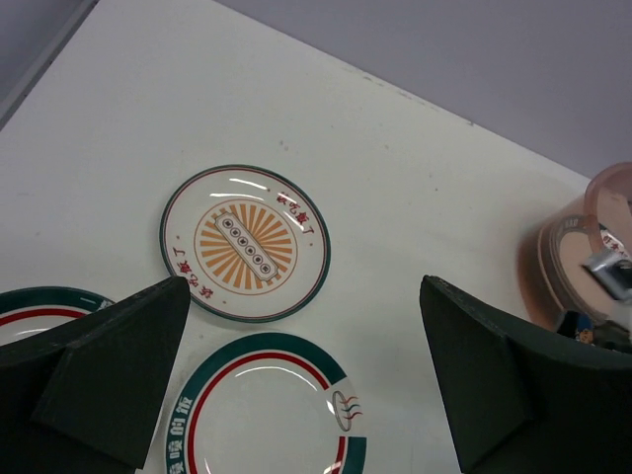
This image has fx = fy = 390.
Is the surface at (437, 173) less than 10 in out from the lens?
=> No.
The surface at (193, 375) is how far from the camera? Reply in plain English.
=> From where the picture was taken, the surface at (193, 375) is about 14.4 in away.
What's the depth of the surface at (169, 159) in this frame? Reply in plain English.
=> The surface at (169, 159) appears at a camera distance of 18.4 in.
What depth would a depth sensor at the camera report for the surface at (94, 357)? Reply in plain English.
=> From where the picture was taken, the surface at (94, 357) is about 3.4 in away.
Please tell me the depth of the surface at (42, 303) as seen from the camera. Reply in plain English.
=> In this image, the depth of the surface at (42, 303) is roughly 13.6 in.
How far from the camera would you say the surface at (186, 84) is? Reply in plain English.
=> The distance between the lens and the surface at (186, 84) is 20.7 in.
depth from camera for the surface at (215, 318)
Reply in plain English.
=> The estimated depth of the surface at (215, 318) from the camera is 16.1 in.
